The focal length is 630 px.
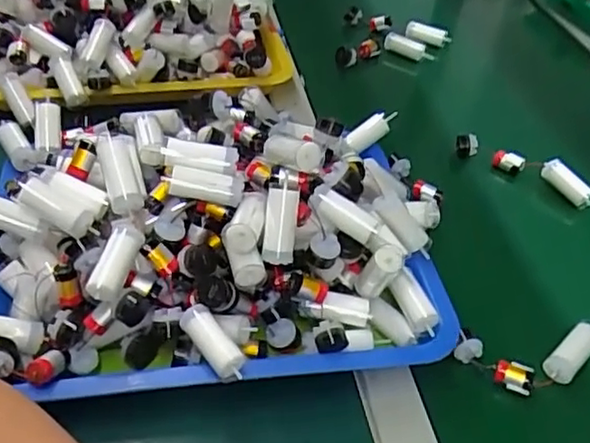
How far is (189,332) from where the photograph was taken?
0.406 metres

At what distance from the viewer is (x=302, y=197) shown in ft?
1.396

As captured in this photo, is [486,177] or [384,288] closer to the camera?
[384,288]

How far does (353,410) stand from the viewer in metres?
0.408

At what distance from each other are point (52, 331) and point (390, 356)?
0.223 metres

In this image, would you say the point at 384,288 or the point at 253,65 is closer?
the point at 384,288

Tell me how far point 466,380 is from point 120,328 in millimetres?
248

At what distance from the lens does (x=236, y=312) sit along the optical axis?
1.391ft

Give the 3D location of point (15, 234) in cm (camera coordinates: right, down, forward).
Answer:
(-19.4, 0.9, 43.6)

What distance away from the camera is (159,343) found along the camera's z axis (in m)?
0.435

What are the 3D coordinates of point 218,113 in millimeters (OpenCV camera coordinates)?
(-59, -84, 490)

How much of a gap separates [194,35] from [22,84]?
0.183 meters

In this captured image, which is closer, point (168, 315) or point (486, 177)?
point (168, 315)

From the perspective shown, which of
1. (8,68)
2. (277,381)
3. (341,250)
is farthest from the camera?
(8,68)

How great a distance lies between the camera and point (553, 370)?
0.459 meters

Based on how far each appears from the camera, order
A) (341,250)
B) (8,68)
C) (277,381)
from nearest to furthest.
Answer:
(277,381) < (341,250) < (8,68)

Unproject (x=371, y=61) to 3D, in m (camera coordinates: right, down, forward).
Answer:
(0.097, -0.203, 0.802)

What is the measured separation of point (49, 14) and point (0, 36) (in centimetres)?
5.7

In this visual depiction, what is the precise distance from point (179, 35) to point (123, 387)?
1.287ft

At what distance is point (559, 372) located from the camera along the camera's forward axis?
458mm

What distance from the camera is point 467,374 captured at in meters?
0.462

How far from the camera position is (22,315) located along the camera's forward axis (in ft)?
1.344

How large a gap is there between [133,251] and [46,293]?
0.070m
